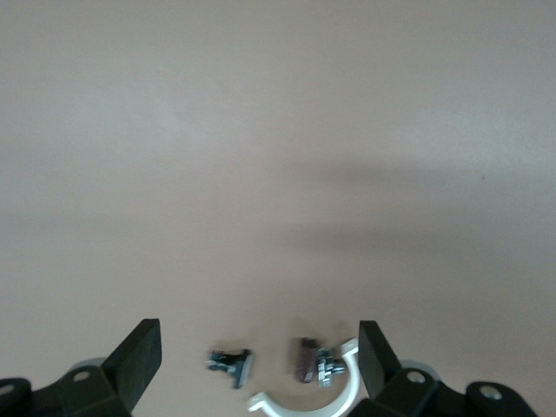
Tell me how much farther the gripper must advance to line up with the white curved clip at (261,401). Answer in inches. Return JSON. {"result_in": 13.5}
